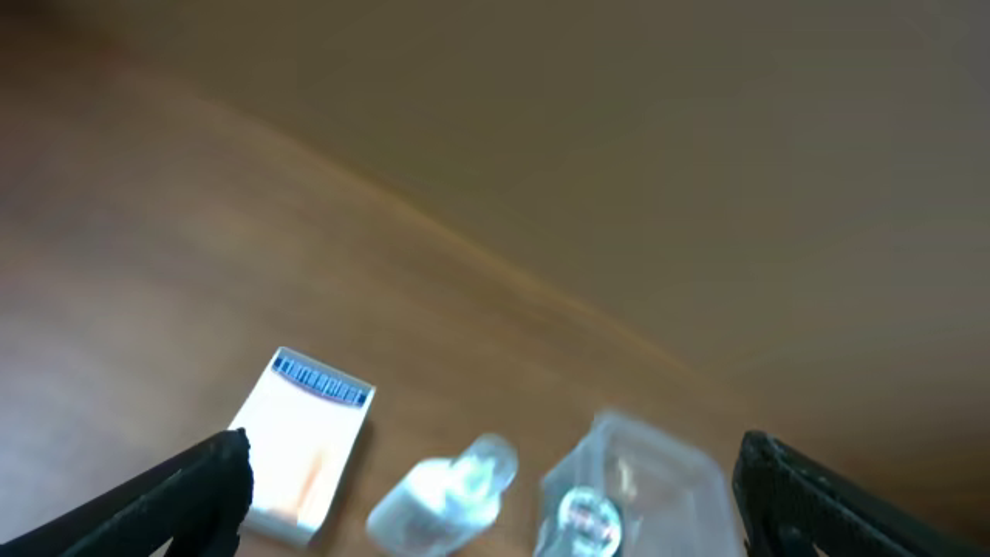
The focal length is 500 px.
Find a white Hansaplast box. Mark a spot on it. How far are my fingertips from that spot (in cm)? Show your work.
Where the fingertips would meet: at (490, 457), depth: about 9.5 cm
White Hansaplast box: at (303, 410), depth: about 35.2 cm
Forward = object depth - fingertip depth = 35.2 - 9.5 = 25.7 cm
Right of the fingertips: about -13.4 cm
Down from the fingertips: about 5.9 cm
Distance = sqrt(forward^2 + right^2 + down^2) = sqrt(25.7^2 + (-13.4)^2 + 5.9^2) = 29.6 cm
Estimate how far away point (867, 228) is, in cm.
54.3
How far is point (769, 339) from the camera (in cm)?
65.8
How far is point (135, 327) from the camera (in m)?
0.375
